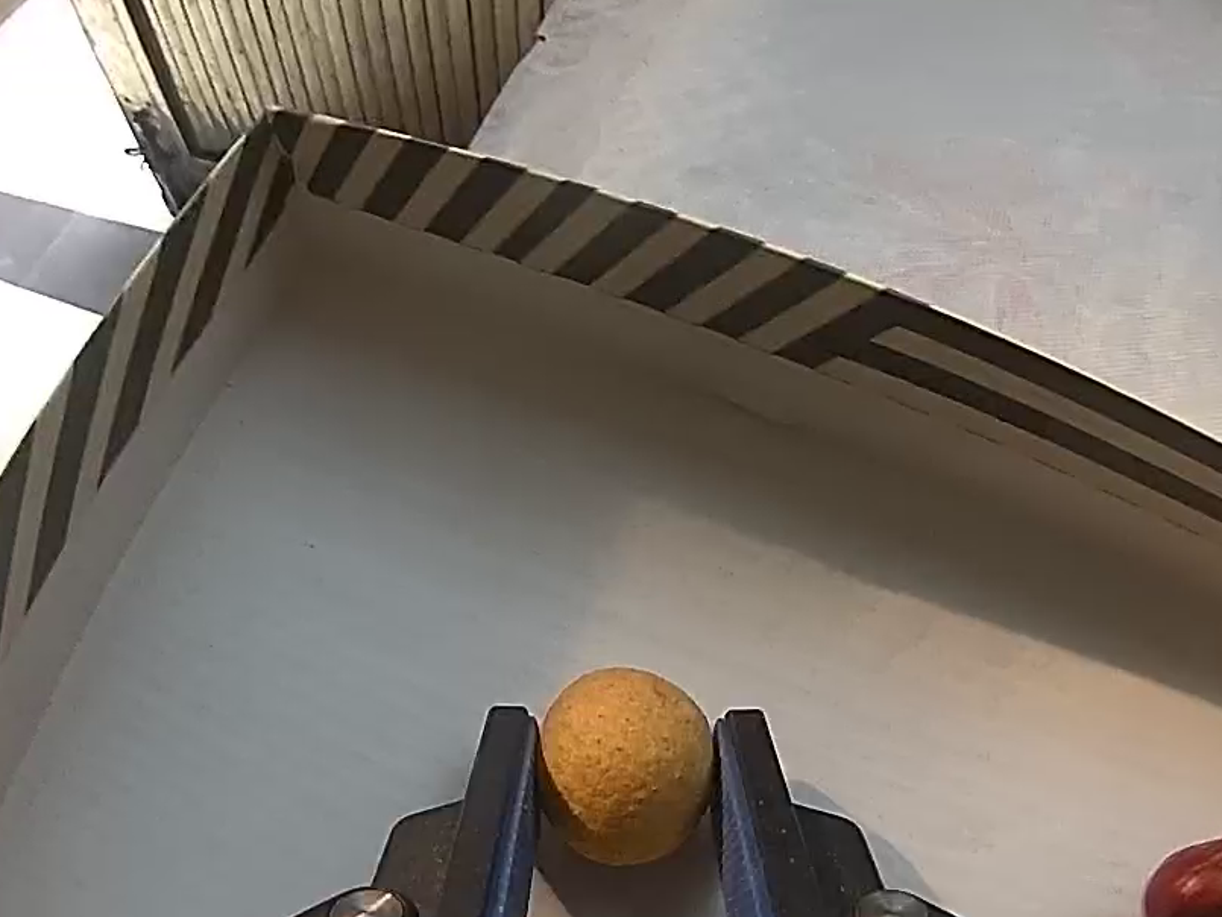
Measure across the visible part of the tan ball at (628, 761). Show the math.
Real span ~ 2.5 cm
Edges: (620, 667), (637, 865)
Apparent span = sqrt((637 - 620)**2 + (865 - 667)**2) = 199 px
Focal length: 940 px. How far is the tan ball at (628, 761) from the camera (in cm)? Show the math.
Depth = focal length * real span / apparent span = 940 * 2.5 / 199 = 11.8 cm
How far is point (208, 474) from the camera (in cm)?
14.1
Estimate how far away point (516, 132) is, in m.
0.186
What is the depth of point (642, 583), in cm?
13.8
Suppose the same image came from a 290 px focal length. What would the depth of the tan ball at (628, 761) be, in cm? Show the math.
Depth = focal length * real span / apparent span = 290 * 2.5 / 199 = 3.6 cm
